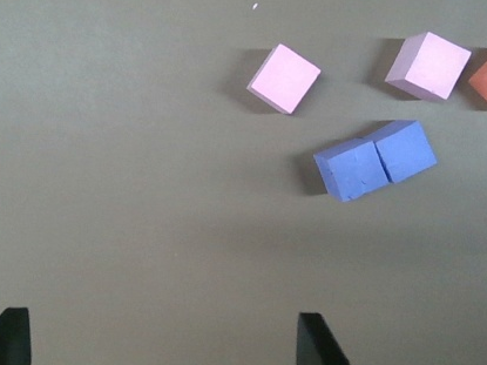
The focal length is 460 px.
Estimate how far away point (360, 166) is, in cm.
56.2
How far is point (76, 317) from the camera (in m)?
0.644
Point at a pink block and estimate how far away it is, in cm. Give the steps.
Pixel: (286, 75)
Edges: (268, 102), (299, 56)
Size in the image = √((299 − 268)² + (102 − 56)²) = 55 px
Real size ≈ 6.6 cm
Depth = focal length × real size / size in the image = 460 × 6.6 / 55 = 55.2 cm
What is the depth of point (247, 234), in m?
0.632
